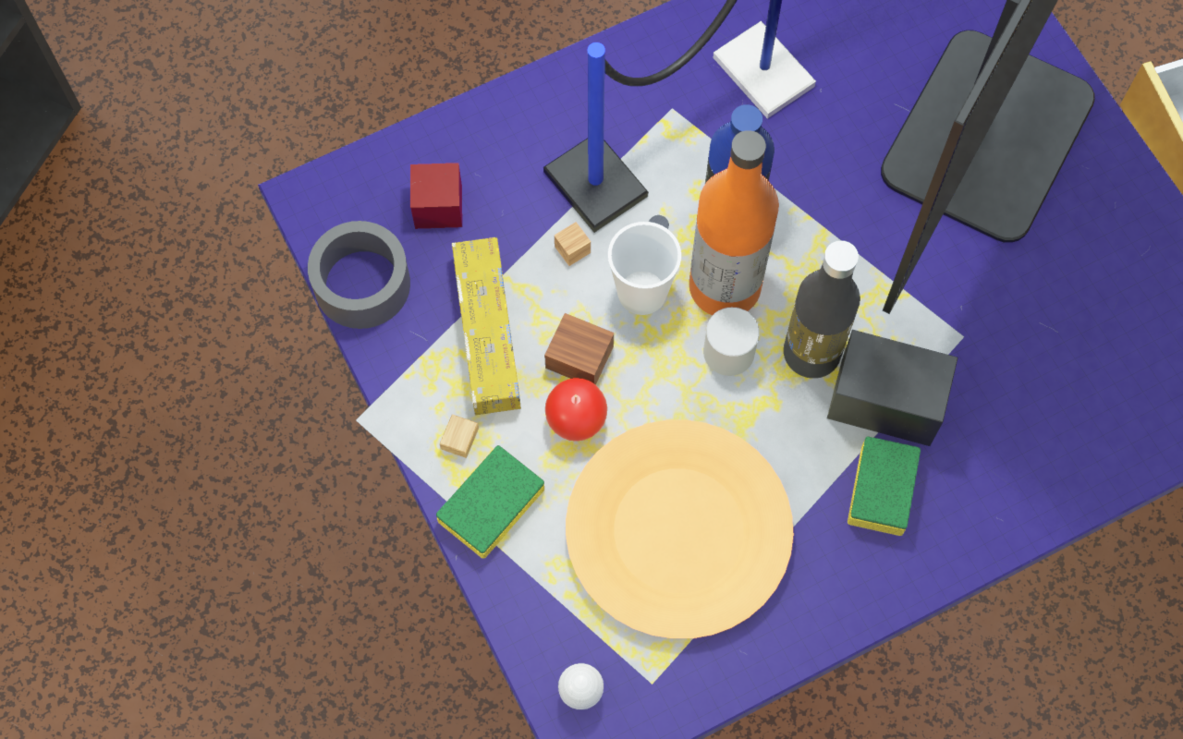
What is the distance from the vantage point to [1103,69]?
9.392 feet

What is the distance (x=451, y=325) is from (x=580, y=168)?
0.723 ft

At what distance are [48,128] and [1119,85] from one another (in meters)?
1.698

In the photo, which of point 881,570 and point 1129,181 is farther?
point 1129,181

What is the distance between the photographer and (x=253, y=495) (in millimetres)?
2602

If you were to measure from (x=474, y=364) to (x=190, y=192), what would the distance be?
1.146 meters

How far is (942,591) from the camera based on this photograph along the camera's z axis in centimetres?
174.5

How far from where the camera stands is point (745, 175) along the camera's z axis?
1606 millimetres

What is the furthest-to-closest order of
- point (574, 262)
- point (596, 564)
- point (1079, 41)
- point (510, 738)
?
point (1079, 41) → point (510, 738) → point (574, 262) → point (596, 564)

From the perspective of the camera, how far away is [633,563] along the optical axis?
68.94 inches

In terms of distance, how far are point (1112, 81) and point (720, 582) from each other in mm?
1477

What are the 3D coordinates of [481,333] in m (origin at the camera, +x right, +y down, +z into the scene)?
(-0.111, -0.036, 1.804)

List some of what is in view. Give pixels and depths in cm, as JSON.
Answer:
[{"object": "monitor", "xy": [1009, 145], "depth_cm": 191.3}, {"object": "block", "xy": [458, 436], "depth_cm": 178.5}]

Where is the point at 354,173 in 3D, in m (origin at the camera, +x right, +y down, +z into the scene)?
(-0.254, -0.210, 1.913)

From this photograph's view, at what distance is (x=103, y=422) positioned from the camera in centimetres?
264.4

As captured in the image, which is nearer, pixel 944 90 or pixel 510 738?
pixel 944 90

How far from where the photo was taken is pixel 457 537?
5.759 ft

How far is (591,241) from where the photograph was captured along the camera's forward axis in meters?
1.852
